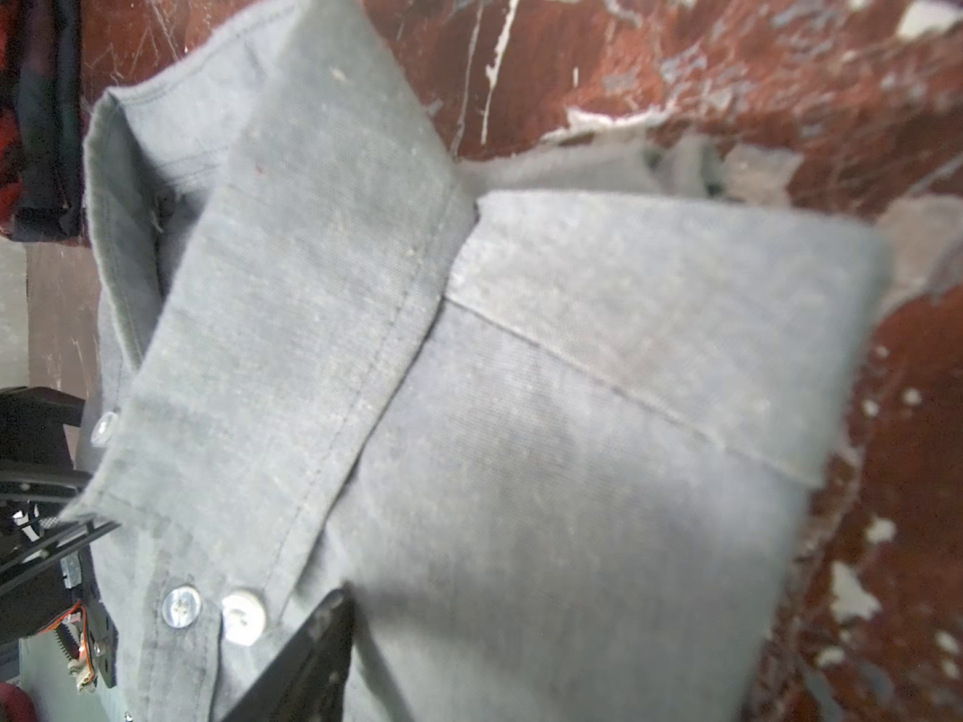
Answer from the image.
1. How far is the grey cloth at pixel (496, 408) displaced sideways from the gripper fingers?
0.6 centimetres right
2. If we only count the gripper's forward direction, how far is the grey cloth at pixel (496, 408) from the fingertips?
0.5 centimetres
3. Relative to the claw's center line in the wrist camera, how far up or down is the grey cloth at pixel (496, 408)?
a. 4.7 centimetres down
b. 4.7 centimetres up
b. 4.7 centimetres up
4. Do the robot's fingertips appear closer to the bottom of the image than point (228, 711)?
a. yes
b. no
b. no
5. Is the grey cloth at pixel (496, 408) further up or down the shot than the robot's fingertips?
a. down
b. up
b. up
